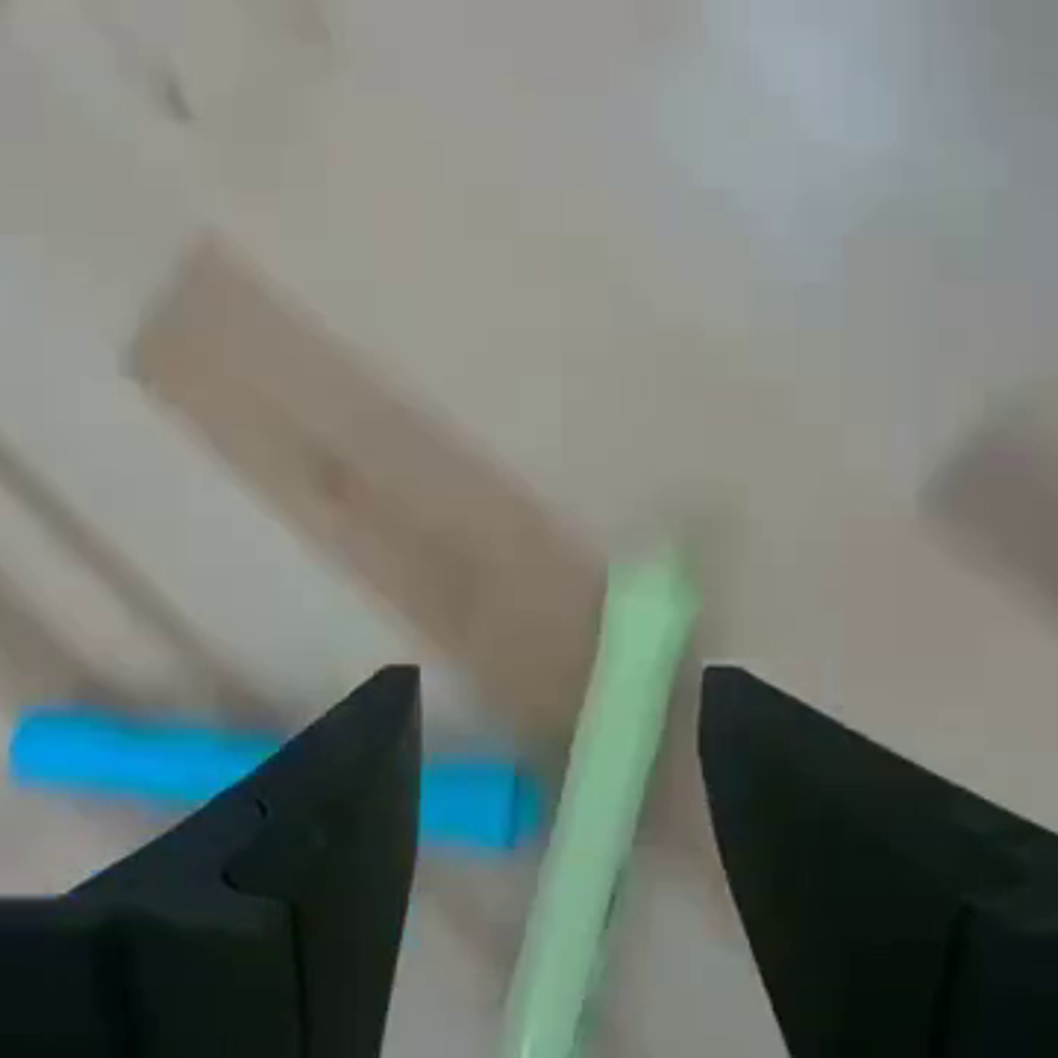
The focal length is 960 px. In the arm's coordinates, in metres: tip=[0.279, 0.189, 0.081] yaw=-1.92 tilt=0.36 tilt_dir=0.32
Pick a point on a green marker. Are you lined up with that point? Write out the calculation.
Green marker: pixel (648, 598)
Where the gripper would land: (627, 591)
Gap right in the image ≈ 0.005 m
Gap up in the image ≈ -0.001 m
Image right, in the arm's axes = (cos(yaw), sin(yaw)) = (cos(-1.92), sin(-1.92)) = (-0.342, -0.940)
Image up, in the arm's axes = (-sin(yaw), cos(yaw)) = (0.940, -0.342)
Move = gap right × image right + gap up × image up = 0.005 × (-0.342, -0.940) + (-0.001) × (0.940, -0.342) = (-0.003, -0.004) m
Goal = tip + move = (0.279, 0.189) + (-0.003, -0.004) = (0.276, 0.185) m
Distance to move = √((-0.003)² + (-0.004)²) = 0.005 m
Lined up (within 0.02 m)? 0.005 < 0.02, so yes
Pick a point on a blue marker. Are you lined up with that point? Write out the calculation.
Blue marker: pixel (86, 750)
Where the gripper would land: (627, 591)
Gap right in the image ≈ -0.124 m
Gap up in the image ≈ -0.041 m
Image right, in the arm's axes = (cos(yaw), sin(yaw)) = (cos(-1.92), sin(-1.92)) = (-0.342, -0.940)
Image up, in the arm's axes = (-sin(yaw), cos(yaw)) = (0.940, -0.342)
Move = gap right × image right + gap up × image up = -0.124 × (-0.342, -0.940) + (-0.041) × (0.940, -0.342) = (0.004, 0.131) m
Goal = tip + move = (0.279, 0.189) + (0.004, 0.131) = (0.283, 0.320) m
Distance to move = √(0.004² + 0.131²) = 0.131 m
Lined up (within 0.02 m)? 0.131 ≥ 0.02, so no
